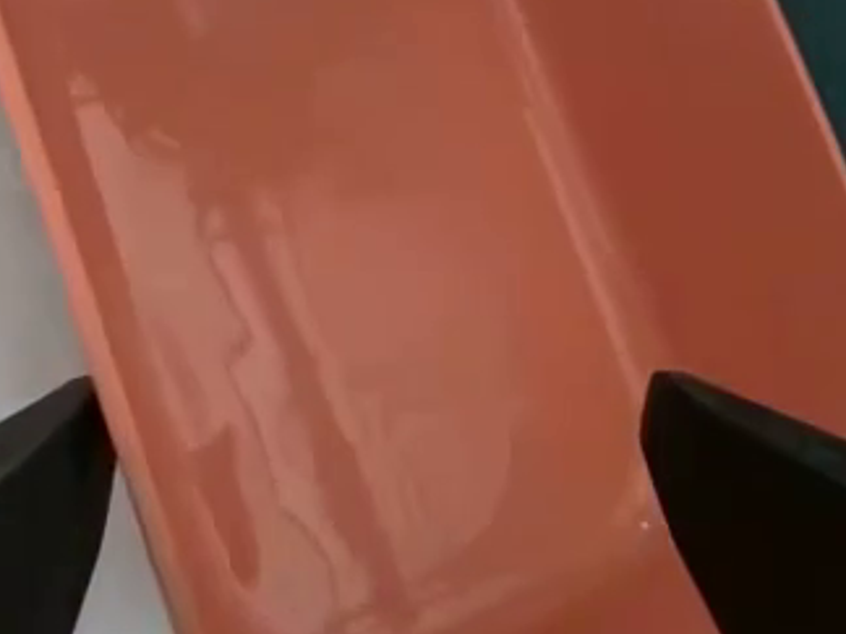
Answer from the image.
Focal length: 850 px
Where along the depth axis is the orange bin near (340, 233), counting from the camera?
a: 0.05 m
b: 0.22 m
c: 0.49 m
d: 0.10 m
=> b
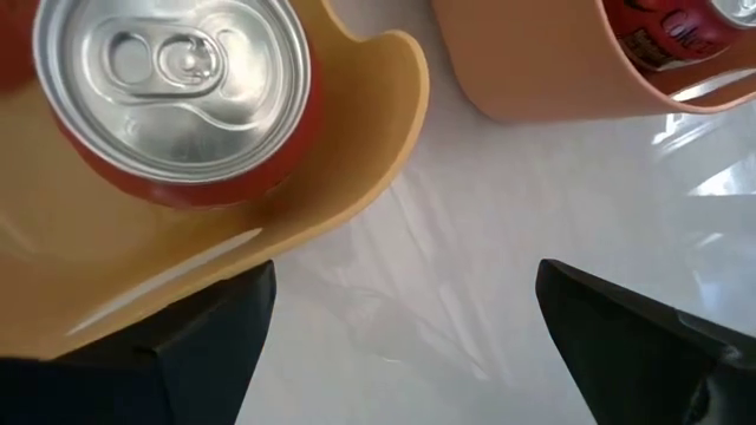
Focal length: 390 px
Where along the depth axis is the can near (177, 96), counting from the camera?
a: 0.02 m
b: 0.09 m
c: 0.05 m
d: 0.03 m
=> b
